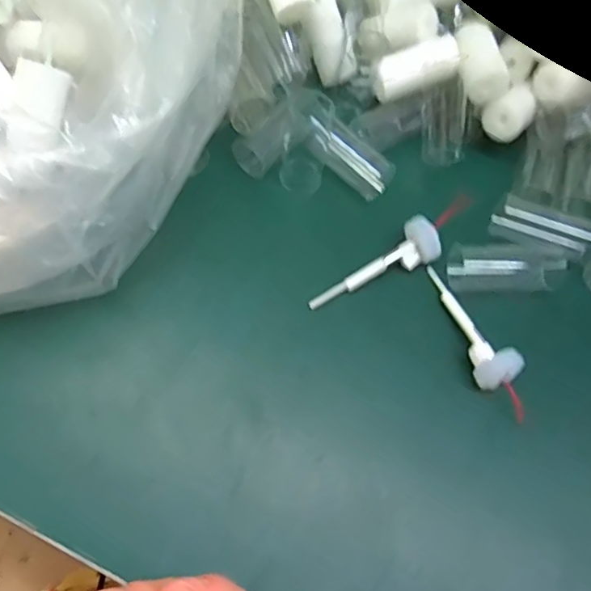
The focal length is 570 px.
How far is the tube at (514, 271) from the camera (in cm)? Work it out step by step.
Edges: (446, 267), (567, 269)
Actual size ≈ 5.9 cm
Apparent size = √((567 - 446)² + (269 - 267)²) = 121 px
Distance = focal length × actual size / apparent size = 570 × 5.9 / 121 = 27.8 cm
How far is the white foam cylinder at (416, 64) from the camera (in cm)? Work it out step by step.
Edges: (372, 85), (459, 52)
Actual size ≈ 4.6 cm
Apparent size = √((459 - 372)² + (85 - 52)²) = 93 px
Distance = focal length × actual size / apparent size = 570 × 4.6 / 93 = 28.2 cm
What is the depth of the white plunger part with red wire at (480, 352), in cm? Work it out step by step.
Edges: (428, 265), (521, 422)
Actual size ≈ 8.2 cm
Apparent size = √((521 - 428)² + (422 - 265)²) = 182 px
Distance = focal length × actual size / apparent size = 570 × 8.2 / 182 = 25.7 cm
